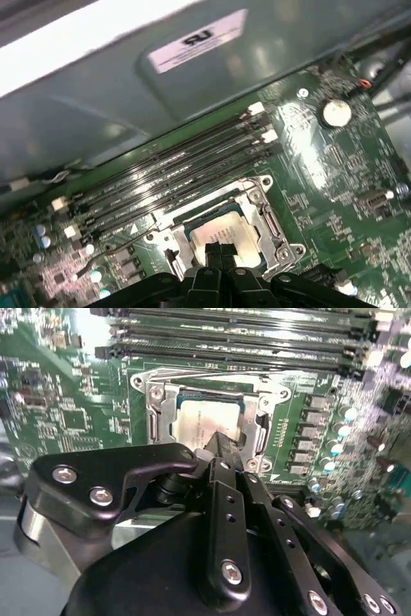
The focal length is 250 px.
**Question:** Let me check the distance from the spot at pixel (355, 212) to the cpu at (222, 230). Use a full sentence.
**Answer:** The straight-line distance between the spot at pixel (355, 212) and the cpu at (222, 230) is 10.0 cm.

**Question:** How far from the camera would you say the cpu at (222, 230) is? Use a full sentence.
**Answer:** The cpu at (222, 230) appears at a camera distance of 17.8 cm.

**Question:** Please report the distance between the lens and the spot at pixel (228, 82). Use a full sentence.
**Answer:** The z-distance from the camera to the spot at pixel (228, 82) is 13.9 cm.

**Question:** Can you see whether the spot at pixel (100, 111) or the spot at pixel (404, 168) is farther from the camera? Use a full sentence.
**Answer:** Ranking the spot at pixel (100, 111) and the spot at pixel (404, 168) by depth, the farther comes out as the spot at pixel (404, 168).

**Question:** Which sits in front relative to the camera, the spot at pixel (355, 212) or the spot at pixel (195, 41)? Use a full sentence.
**Answer:** From the camera's viewpoint, the closer of the spot at pixel (355, 212) and the spot at pixel (195, 41) is the spot at pixel (195, 41).

**Question:** If I drew a straight line from the spot at pixel (195, 41) to the spot at pixel (100, 111), how long would it be? Use a full sentence.
**Answer:** The spot at pixel (100, 111) lies at a distance from the spot at pixel (195, 41) of about 4.6 cm.

**Question:** What's the z-distance of the spot at pixel (118, 82) from the camera? Use a full sentence.
**Answer:** The spot at pixel (118, 82) is at a depth of 7.9 cm.

